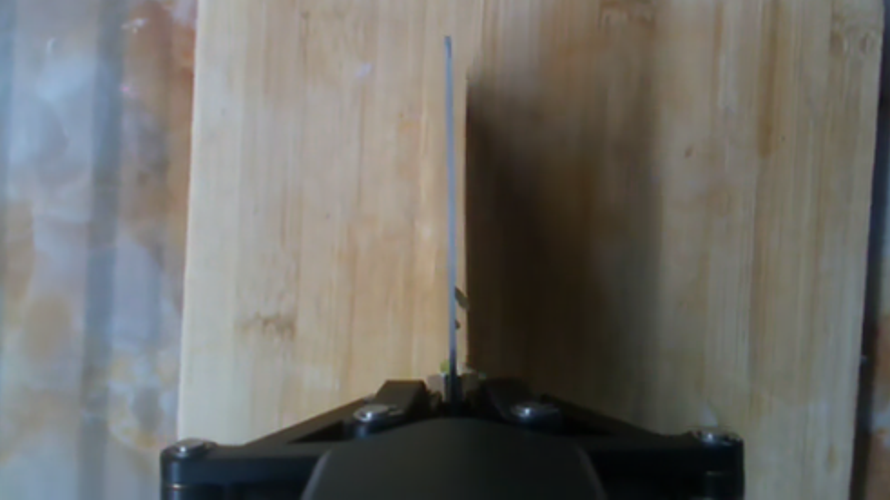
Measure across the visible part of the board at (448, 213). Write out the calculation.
Physical span ≈ 23.4 cm
Endpoints: (192, 197), (866, 241)
Apparent span = √((866 − 192)² + (241 − 197)²) = 675 px
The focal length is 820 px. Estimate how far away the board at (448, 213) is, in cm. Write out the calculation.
Depth = focal length × physical span ÷ apparent span = 820 × 23.4 ÷ 675 = 28.4 cm
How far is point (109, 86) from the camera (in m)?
0.30
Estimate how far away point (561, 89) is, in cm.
28.2
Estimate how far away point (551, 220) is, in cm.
28.4
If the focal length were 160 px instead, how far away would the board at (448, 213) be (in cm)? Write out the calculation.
Depth = focal length × physical span ÷ apparent span = 160 × 23.4 ÷ 675 = 5.5 cm
